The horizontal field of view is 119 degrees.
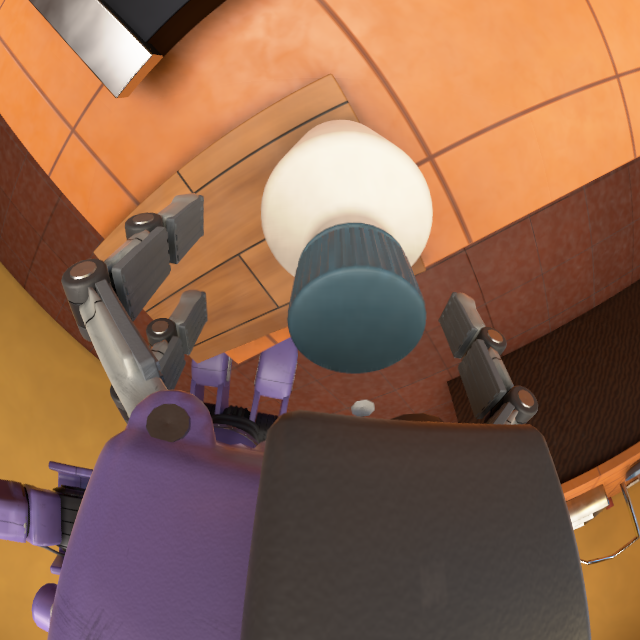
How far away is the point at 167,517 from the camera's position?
0.103 ft

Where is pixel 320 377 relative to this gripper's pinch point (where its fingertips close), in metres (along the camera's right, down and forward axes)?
(-0.002, 0.367, 1.694)

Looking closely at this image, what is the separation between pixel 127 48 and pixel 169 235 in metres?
0.210

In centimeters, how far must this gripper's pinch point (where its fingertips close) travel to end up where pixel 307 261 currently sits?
6.8

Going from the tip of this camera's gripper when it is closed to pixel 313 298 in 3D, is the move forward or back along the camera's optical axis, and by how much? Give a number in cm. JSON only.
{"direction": "back", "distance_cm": 7.7}

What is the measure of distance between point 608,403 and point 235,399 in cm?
230.0

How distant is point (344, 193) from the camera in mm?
109

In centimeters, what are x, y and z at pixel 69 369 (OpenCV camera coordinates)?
(-175.7, 34.7, 164.3)

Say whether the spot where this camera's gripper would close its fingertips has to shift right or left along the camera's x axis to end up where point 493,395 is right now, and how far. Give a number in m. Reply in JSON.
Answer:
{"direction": "right", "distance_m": 0.063}

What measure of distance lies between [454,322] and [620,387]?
1.777m

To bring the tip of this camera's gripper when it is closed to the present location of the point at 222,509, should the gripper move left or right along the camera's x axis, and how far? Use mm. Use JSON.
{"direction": "left", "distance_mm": 18}

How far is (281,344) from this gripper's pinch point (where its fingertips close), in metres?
0.679

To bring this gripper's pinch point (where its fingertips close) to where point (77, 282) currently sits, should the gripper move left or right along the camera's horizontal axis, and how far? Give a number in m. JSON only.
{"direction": "left", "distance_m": 0.070}

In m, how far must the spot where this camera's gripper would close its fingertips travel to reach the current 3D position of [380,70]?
0.213

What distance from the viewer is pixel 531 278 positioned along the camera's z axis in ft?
4.343

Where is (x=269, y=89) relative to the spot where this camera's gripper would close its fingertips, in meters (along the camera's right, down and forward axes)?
(-0.050, -0.189, 0.067)

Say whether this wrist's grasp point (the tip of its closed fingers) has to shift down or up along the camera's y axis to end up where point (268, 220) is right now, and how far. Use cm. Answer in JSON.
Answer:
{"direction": "up", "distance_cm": 2.7}

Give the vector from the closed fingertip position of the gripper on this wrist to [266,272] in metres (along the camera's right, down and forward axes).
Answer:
(-0.063, -0.033, 0.174)

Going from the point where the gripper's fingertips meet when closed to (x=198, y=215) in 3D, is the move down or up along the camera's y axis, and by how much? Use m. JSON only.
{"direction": "up", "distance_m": 0.027}

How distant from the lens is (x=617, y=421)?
0.954 metres
